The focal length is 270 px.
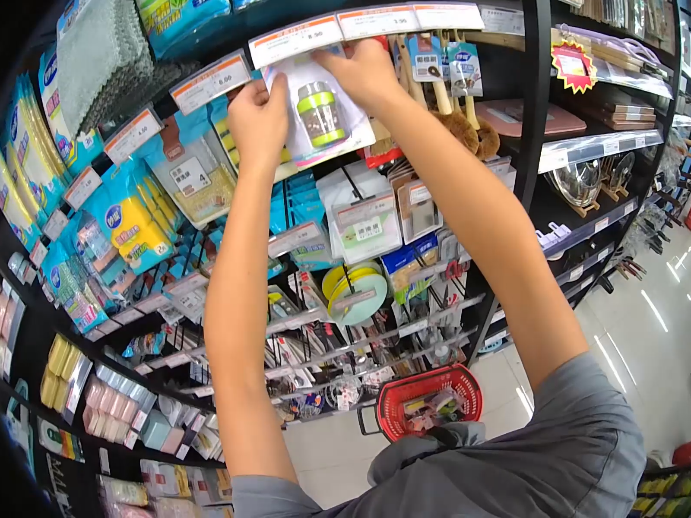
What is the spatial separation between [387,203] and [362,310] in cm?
38.8

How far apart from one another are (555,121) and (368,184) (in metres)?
0.501

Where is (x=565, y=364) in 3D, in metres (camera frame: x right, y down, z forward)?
(0.193, 0.097, 0.161)

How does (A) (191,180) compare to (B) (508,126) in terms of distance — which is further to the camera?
(B) (508,126)

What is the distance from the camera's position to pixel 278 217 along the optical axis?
22.01 inches

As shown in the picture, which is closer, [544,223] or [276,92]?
[276,92]

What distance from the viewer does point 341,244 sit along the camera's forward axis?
541mm

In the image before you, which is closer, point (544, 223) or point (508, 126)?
point (508, 126)

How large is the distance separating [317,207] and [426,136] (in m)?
0.317

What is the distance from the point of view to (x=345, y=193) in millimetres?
497

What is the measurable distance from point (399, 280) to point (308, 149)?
18.31 inches

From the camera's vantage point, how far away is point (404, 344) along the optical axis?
1360mm

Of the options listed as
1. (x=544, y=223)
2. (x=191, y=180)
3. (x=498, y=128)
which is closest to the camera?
(x=191, y=180)

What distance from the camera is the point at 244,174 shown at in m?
0.252

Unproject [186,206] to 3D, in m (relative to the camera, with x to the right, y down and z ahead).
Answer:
(-0.302, -0.098, 0.428)

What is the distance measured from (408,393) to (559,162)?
124.4 cm

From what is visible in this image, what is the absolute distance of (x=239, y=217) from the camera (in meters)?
0.251

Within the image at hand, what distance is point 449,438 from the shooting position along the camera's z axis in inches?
16.47

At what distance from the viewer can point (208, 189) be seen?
0.413 metres

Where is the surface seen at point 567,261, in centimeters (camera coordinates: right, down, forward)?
(89.6, 0.8, 80.3)

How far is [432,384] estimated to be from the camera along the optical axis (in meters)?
1.149

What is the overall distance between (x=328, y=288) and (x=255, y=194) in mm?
485

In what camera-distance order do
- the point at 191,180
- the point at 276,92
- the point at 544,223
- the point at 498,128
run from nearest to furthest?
the point at 276,92
the point at 191,180
the point at 498,128
the point at 544,223
